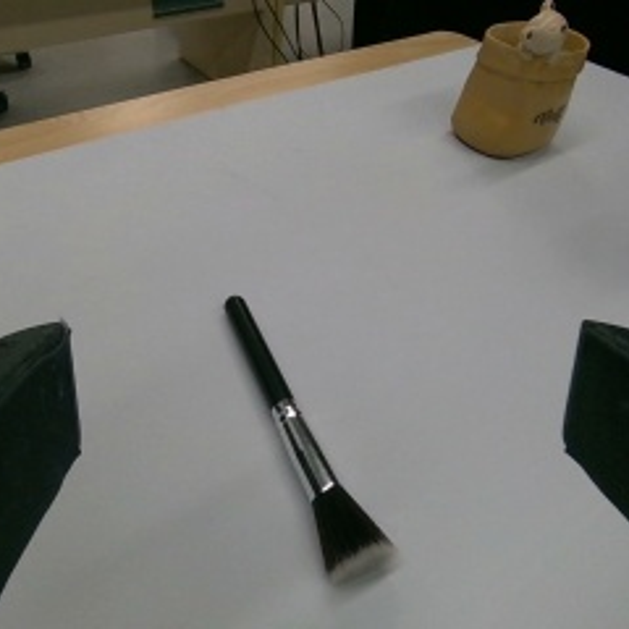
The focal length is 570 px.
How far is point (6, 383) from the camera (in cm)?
7.5
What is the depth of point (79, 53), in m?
2.136
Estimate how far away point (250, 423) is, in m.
0.253
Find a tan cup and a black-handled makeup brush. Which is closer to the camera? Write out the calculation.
Tan cup: pixel (517, 93), depth ≈ 40.2 cm
Black-handled makeup brush: pixel (302, 446), depth ≈ 23.5 cm
Comparison: 23.5 < 40.2
Answer: black-handled makeup brush
